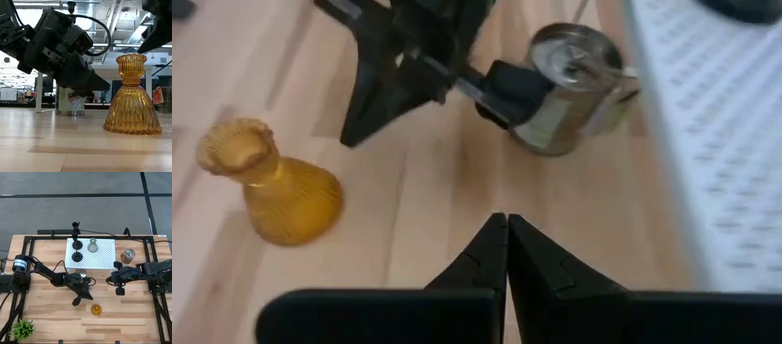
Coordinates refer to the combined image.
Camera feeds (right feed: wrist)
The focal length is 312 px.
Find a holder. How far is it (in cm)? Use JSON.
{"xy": [268, 186], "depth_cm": 19.7}
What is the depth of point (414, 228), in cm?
25.0
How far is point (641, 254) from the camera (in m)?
0.262
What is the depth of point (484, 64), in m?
0.348
